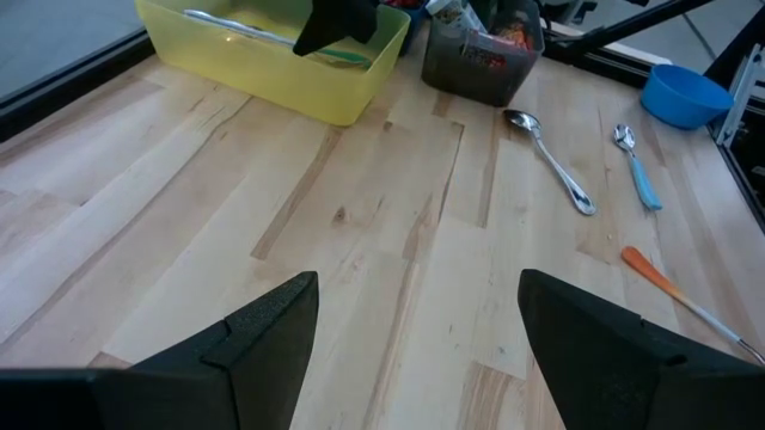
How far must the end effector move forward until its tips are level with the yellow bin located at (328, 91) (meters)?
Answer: approximately 0.305 m
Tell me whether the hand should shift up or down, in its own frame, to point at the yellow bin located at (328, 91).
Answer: up
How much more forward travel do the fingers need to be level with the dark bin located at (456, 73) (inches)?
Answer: approximately 16.5 in
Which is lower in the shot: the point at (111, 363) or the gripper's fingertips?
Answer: the point at (111, 363)
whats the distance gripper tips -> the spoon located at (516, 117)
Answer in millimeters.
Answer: approximately 425 mm
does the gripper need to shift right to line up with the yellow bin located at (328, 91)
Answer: nope
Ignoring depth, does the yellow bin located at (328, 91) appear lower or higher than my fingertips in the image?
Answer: higher
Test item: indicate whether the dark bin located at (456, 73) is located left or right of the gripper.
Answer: right
